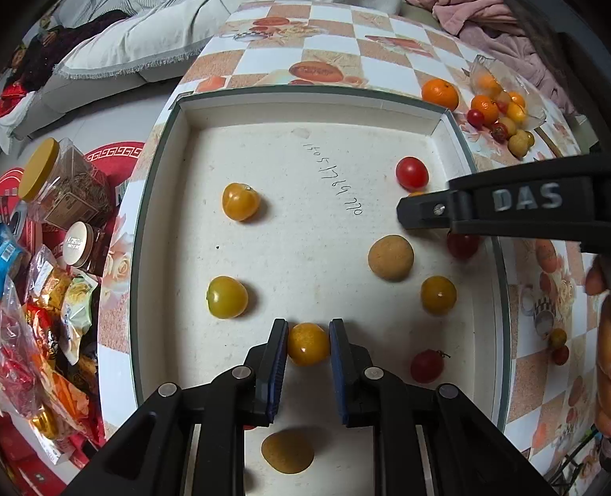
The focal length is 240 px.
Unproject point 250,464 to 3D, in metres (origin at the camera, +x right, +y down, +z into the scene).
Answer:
(-0.034, 0.130, 0.101)

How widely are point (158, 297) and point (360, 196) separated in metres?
0.14

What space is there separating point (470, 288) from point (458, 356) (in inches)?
1.89

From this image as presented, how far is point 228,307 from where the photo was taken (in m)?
0.11

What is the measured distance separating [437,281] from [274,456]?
13.0 cm

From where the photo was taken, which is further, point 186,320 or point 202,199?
point 202,199

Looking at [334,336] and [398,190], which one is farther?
[398,190]

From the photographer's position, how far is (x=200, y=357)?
0.391 feet

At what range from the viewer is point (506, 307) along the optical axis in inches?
4.24

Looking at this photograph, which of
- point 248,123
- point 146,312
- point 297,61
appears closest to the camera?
point 146,312

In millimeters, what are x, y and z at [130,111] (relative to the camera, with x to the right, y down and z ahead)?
(-907, -732, 880)

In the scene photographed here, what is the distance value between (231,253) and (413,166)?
126 millimetres

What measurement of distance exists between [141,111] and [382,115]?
1.28 m

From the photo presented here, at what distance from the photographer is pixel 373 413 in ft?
0.19

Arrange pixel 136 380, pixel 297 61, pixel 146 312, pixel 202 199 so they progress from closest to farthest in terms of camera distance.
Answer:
pixel 136 380
pixel 146 312
pixel 202 199
pixel 297 61

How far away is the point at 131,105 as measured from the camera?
89.0 centimetres

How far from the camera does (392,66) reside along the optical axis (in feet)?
0.70

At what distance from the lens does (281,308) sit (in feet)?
0.43

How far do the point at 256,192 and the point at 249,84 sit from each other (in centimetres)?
13.4

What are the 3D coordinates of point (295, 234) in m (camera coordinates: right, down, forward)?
(-0.006, -0.008, 0.142)

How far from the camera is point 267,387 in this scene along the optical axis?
0.07 metres

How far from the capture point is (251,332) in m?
0.12

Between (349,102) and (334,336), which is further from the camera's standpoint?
(349,102)
